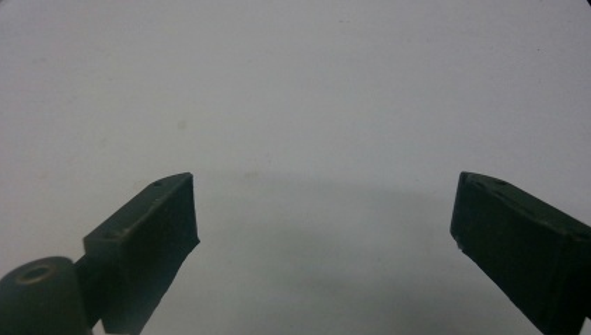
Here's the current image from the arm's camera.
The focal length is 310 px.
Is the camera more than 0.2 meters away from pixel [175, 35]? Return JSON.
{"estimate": true}
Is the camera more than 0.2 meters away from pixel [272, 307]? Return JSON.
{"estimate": false}
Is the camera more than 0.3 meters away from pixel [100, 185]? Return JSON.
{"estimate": false}
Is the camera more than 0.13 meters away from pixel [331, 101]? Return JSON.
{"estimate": true}
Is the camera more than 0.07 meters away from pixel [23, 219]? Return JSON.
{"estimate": true}
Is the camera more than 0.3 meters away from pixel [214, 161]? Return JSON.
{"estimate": false}
